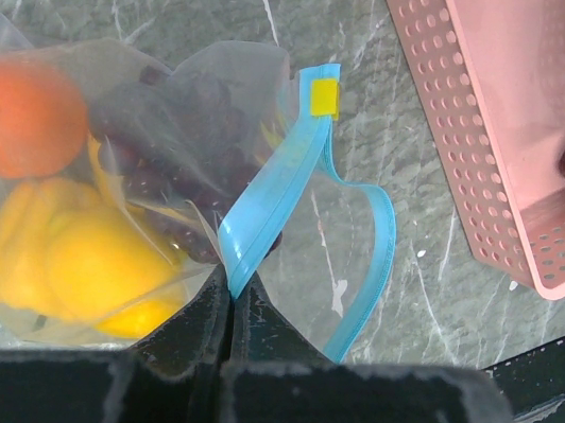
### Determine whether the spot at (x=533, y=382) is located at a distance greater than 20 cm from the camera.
Yes

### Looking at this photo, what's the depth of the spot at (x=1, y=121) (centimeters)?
25.0 cm

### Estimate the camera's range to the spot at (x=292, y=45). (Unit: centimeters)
35.2 cm

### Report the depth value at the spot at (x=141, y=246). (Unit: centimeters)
23.5 cm

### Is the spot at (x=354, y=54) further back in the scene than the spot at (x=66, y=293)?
Yes

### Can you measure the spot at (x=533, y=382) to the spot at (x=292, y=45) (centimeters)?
39.9 cm

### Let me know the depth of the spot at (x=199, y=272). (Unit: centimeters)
24.6 cm

